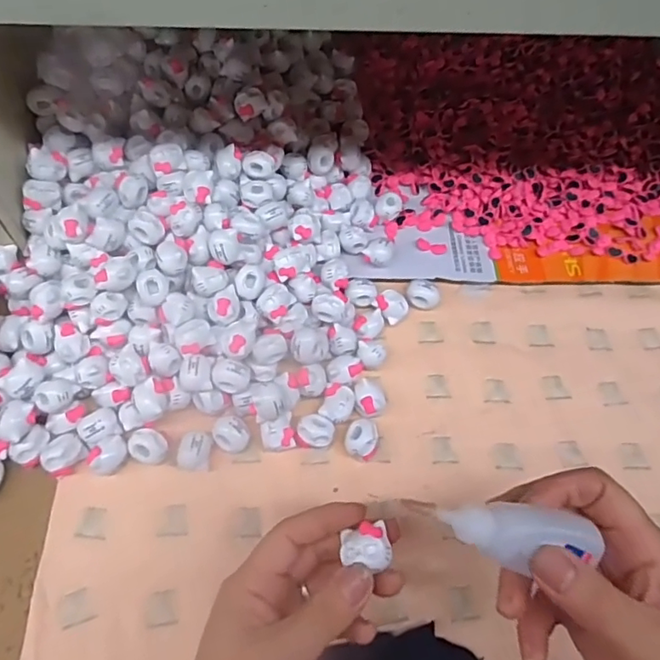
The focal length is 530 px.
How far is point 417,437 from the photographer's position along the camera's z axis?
0.38 m

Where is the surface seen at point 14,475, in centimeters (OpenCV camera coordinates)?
(-20.3, 9.1, 34.7)

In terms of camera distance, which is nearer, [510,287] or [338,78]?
[510,287]

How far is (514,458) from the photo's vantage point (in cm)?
38.4

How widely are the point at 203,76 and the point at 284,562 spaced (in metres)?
0.37

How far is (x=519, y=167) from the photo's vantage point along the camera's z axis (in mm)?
466

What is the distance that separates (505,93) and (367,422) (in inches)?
13.75

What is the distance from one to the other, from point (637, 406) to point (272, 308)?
0.896 ft

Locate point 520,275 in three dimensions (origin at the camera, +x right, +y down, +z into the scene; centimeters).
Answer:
(15.2, -4.6, 43.1)

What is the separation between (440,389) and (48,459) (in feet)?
0.88

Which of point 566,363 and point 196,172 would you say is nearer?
point 196,172

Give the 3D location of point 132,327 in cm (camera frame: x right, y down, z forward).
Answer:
(-13.6, -0.4, 36.2)

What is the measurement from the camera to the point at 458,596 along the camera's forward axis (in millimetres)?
351

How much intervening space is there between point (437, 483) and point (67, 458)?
0.783 ft

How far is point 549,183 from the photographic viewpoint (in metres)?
0.46

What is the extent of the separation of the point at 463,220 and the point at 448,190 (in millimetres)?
30

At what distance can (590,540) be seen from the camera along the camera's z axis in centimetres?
25.1

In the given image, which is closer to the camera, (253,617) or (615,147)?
(253,617)

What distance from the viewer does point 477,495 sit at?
0.37 m

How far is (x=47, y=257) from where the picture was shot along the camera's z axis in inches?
14.29

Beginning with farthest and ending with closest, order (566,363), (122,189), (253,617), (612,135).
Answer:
(612,135) > (566,363) > (122,189) > (253,617)

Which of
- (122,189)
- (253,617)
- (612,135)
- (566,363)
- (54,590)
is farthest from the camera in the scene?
(612,135)

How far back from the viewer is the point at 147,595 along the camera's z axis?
32.8cm
